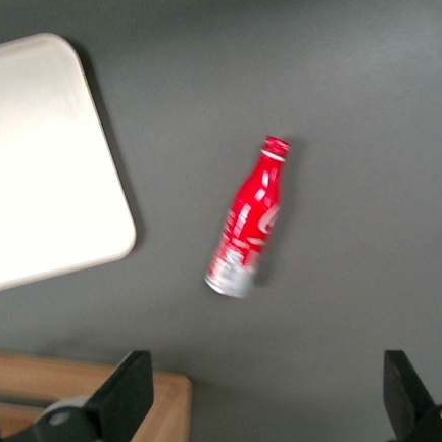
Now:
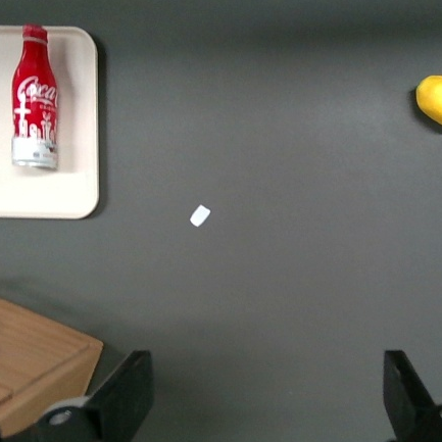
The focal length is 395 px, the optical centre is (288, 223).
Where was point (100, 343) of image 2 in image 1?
[185, 380]
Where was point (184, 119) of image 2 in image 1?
[203, 110]
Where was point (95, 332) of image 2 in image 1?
[174, 369]
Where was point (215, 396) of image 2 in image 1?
[322, 401]
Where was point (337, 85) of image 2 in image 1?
[373, 17]
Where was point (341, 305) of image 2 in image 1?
[436, 272]
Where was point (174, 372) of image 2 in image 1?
[271, 388]
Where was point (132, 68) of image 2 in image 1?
[125, 66]
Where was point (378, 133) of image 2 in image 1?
[435, 63]
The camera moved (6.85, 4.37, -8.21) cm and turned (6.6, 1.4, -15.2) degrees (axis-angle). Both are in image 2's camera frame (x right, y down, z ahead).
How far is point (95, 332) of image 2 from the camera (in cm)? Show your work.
Match in image 1: (174, 369)
Lens distortion: small
Without the rotation = (174, 369) rotated by (-6.6, -1.4, 15.2) degrees = (115, 385)
Parallax in y = 385 - 332 = 53 px
Pixels from centre = 385 - 223 = 162 px
Depth = (focal length * move down - pixels from centre * move ahead) / parallax = (395 * 4.37 - 162 * (-8.21)) / 53 = (1726.15 - (-1330.02)) / 53 = 3056.17 / 53 = 57.7 cm
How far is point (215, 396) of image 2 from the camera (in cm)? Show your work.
Match in image 1: (322, 401)
Lens distortion: small
Without the rotation = (322, 401) rotated by (-6.6, -1.4, 15.2) degrees = (257, 460)
Parallax in y = 460 - 396 = 64 px
Pixels from centre = 460 - 223 = 237 px
Depth = (focal length * move down - pixels from centre * move ahead) / parallax = (395 * 4.37 - 237 * (-8.21)) / 64 = (1726.15 - (-1945.77)) / 64 = 3671.92 / 64 = 57.4 cm
